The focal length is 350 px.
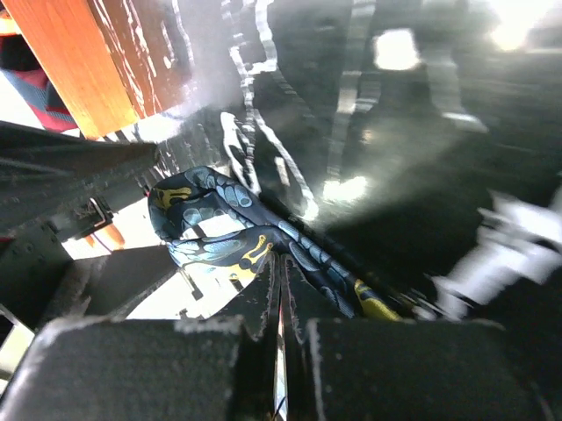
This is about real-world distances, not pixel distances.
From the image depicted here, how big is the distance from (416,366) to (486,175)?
0.037 metres

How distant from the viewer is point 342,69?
0.070 m

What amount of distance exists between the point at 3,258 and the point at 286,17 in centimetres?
17.3

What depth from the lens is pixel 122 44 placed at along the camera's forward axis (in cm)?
22.1

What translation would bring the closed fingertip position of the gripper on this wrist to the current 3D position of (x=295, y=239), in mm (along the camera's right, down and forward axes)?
(6, -10, -19)

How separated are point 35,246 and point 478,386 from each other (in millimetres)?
216

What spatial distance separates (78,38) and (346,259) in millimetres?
270

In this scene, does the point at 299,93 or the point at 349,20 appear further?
the point at 299,93

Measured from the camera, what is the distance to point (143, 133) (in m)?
0.337

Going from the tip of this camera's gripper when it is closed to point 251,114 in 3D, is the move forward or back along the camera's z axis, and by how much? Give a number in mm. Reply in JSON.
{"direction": "back", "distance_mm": 33}

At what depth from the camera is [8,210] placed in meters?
0.123

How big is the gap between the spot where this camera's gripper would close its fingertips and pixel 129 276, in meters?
0.099

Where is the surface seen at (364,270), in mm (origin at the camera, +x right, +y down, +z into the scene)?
(25, 17, 105)

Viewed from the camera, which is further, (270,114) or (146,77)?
(146,77)

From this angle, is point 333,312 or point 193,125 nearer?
point 333,312

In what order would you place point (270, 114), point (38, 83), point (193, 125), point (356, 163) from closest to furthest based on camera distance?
point (356, 163)
point (270, 114)
point (193, 125)
point (38, 83)

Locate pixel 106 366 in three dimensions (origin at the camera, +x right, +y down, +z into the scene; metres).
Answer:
(-0.017, 0.014, 0.032)

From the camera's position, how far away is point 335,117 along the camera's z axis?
0.261 feet

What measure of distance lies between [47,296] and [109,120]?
0.177 m

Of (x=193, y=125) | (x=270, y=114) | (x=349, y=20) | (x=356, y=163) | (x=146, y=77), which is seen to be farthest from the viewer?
(x=146, y=77)

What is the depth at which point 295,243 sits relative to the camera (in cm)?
13.0

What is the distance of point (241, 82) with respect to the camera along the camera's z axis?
11.0 cm

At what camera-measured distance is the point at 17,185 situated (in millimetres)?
131

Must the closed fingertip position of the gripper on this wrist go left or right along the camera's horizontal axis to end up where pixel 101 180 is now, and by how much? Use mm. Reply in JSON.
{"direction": "left", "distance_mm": 74}

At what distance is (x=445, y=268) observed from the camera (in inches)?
2.94

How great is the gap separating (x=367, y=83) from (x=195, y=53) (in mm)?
87

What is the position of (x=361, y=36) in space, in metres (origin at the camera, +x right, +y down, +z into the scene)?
(0.014, -0.032, 0.062)
